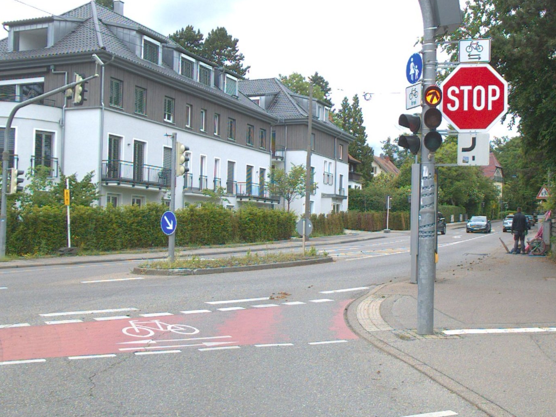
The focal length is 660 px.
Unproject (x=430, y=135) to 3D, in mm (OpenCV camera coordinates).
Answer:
(2013, -920, 8601)

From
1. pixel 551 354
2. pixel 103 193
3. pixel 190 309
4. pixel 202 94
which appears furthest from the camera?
pixel 202 94

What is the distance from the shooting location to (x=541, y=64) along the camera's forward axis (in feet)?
61.9

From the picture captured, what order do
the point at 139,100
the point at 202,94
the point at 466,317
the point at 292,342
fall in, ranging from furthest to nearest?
the point at 202,94
the point at 139,100
the point at 466,317
the point at 292,342

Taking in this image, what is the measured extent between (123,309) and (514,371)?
21.6 feet

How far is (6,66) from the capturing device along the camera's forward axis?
126ft

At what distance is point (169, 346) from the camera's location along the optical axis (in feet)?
25.9

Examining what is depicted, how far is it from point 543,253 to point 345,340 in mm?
18784

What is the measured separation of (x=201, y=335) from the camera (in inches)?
340

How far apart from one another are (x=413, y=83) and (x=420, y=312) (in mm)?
3655

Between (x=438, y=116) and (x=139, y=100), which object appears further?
(x=139, y=100)

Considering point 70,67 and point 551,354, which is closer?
point 551,354

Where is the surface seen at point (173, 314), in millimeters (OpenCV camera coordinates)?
(-1632, 1581, 10346)

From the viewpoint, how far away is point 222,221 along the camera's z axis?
3458 centimetres

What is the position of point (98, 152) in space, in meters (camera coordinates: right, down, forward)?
(-9.58, -2.85, 35.78)

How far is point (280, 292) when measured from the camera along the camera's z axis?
13387mm

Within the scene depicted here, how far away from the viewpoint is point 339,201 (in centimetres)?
6414

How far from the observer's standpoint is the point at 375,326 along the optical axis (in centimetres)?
946

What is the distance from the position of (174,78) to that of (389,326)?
3345 cm

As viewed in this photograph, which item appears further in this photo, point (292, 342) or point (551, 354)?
point (292, 342)

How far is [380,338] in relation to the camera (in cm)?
854

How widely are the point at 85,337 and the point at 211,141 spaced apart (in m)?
38.1

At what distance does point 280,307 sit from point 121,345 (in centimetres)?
394
